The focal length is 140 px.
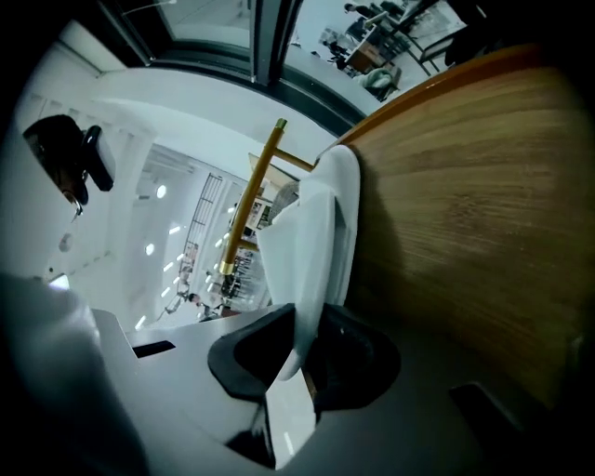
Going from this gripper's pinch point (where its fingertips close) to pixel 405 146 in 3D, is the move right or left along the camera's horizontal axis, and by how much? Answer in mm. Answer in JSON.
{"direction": "right", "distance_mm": 101}

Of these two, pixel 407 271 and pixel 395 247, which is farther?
pixel 395 247

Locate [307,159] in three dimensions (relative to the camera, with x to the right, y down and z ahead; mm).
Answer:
(23, -396, 662)

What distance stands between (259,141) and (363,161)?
62.5cm

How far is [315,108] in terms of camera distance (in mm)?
581

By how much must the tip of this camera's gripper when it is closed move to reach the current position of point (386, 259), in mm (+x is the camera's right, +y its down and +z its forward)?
(78, -33, 3)

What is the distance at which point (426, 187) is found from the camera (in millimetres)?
77

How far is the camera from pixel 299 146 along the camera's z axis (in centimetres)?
63.3

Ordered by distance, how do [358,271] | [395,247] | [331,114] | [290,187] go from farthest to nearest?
[290,187] > [331,114] > [358,271] > [395,247]

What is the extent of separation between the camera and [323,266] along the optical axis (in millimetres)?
102

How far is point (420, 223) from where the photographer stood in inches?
3.09

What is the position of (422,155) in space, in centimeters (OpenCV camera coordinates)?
(9.5, -6.4, 8.1)

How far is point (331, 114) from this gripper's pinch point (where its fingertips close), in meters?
0.889

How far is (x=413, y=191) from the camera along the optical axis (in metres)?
0.087

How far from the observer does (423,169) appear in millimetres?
80

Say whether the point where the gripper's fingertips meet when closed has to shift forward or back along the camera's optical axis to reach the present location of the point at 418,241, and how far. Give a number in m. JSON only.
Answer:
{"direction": "back", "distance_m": 0.029}

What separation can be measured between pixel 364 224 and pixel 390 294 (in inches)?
2.72

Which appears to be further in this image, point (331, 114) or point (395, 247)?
point (331, 114)

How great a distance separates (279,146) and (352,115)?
1.575 ft

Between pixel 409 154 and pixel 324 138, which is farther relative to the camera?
pixel 324 138

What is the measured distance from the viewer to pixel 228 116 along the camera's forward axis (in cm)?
49.9

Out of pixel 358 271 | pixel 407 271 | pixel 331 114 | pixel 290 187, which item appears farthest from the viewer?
pixel 290 187

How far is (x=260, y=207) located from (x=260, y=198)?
12.9cm

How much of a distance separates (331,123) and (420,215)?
2.663 ft

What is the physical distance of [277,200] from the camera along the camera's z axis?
107.0 cm

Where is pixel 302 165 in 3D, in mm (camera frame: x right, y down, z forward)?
(0, -167, 308)

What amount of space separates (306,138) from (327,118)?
173mm
